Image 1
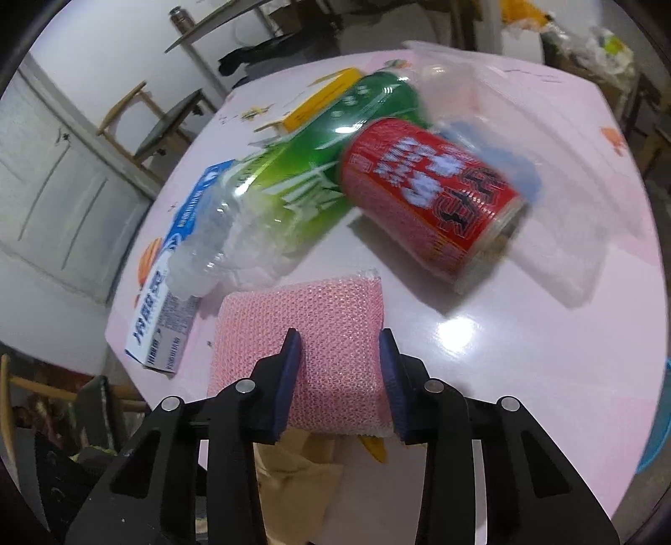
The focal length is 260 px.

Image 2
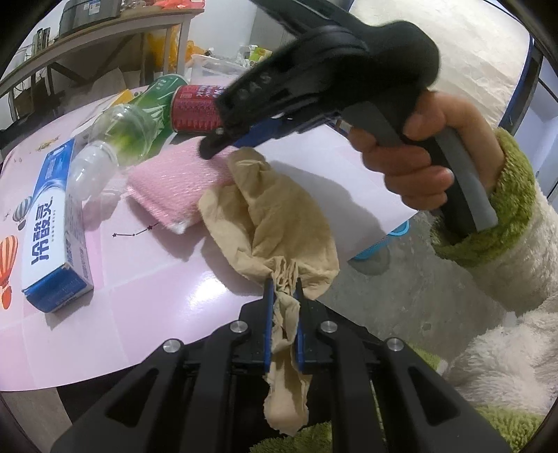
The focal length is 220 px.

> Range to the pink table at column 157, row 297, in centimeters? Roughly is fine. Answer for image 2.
11
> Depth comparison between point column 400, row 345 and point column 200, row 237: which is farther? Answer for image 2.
point column 200, row 237
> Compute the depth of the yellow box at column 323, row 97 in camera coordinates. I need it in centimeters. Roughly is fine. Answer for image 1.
20
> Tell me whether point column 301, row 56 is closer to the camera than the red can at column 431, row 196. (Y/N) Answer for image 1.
N.
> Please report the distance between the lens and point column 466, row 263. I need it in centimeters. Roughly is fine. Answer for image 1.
10
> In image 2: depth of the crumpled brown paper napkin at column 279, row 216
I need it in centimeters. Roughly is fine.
13
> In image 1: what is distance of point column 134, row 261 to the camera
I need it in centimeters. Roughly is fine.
27
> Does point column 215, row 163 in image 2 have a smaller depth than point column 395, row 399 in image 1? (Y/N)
N.
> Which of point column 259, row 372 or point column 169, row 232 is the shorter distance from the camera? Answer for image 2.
point column 259, row 372
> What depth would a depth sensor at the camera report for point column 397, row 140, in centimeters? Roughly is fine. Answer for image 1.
11
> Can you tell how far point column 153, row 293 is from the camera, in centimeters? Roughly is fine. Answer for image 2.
11
